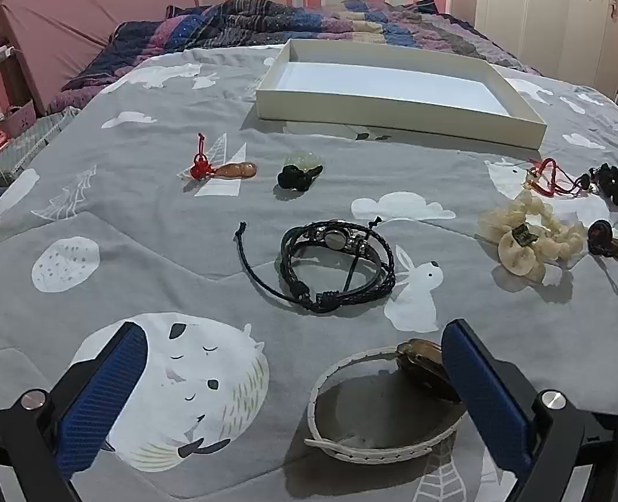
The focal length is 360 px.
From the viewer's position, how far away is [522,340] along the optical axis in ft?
0.617

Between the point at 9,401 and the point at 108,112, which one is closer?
the point at 9,401

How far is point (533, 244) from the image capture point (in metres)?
0.220

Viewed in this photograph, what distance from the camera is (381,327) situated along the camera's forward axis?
20.0cm

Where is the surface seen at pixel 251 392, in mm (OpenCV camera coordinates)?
(-28, 72, 171)

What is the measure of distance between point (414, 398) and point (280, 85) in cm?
41.2

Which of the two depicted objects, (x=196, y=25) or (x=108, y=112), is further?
(x=196, y=25)

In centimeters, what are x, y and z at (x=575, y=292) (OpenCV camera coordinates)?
(19.6, 3.4, 21.0)

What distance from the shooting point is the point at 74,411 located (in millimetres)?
64

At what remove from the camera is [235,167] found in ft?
0.994

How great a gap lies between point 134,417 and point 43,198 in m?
0.245

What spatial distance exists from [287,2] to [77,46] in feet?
6.233

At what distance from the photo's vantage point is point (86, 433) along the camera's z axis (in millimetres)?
67

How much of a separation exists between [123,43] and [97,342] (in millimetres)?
1788

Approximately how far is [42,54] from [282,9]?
126.6 cm

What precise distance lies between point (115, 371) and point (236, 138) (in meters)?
0.294

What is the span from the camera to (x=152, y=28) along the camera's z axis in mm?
1422

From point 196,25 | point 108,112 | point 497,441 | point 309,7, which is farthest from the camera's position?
point 309,7

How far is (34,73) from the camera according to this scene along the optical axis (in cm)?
105.0

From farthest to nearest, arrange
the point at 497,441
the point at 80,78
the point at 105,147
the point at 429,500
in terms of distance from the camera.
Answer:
the point at 80,78 > the point at 105,147 > the point at 429,500 > the point at 497,441

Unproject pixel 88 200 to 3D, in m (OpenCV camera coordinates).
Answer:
(-0.194, -0.041, 0.272)

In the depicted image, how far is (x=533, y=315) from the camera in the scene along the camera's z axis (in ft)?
0.656

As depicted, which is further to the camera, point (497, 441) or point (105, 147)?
point (105, 147)
